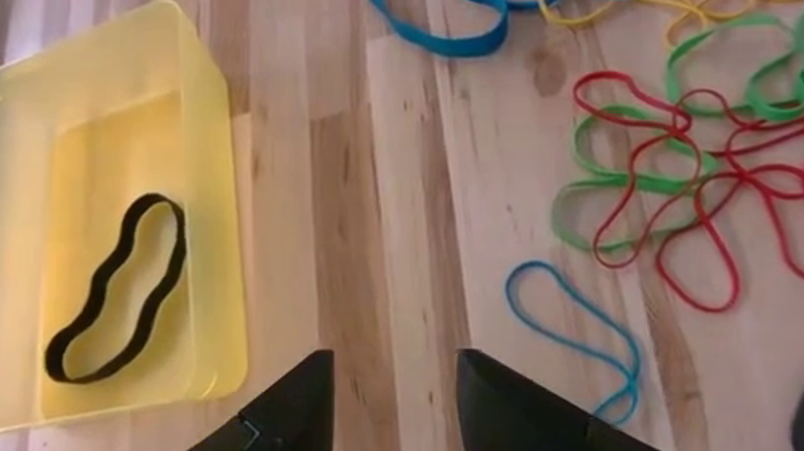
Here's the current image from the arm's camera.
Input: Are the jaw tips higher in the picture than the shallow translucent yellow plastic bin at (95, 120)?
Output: no
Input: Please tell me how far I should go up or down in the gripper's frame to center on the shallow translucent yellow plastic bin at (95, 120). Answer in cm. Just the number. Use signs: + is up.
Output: +4.0
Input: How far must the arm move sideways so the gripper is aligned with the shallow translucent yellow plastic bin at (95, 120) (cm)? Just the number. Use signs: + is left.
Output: +22.1
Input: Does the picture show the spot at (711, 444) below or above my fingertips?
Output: below
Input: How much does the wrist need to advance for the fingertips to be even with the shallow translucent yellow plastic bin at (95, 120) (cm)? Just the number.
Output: 33.5
